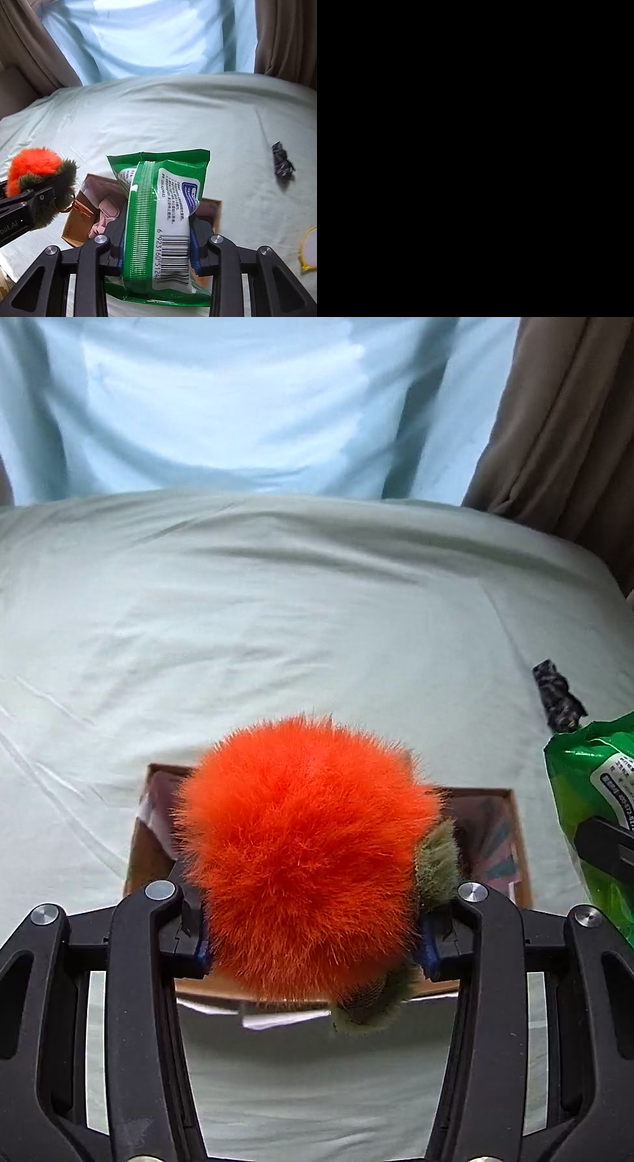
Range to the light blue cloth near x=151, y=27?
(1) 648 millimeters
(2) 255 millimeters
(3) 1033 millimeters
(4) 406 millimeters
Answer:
(1)
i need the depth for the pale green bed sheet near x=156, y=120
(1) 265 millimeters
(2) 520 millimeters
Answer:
(2)
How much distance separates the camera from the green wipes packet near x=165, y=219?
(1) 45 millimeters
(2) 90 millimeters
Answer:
(2)
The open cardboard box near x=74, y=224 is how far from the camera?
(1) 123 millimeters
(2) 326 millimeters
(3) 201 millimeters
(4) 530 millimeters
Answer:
(2)
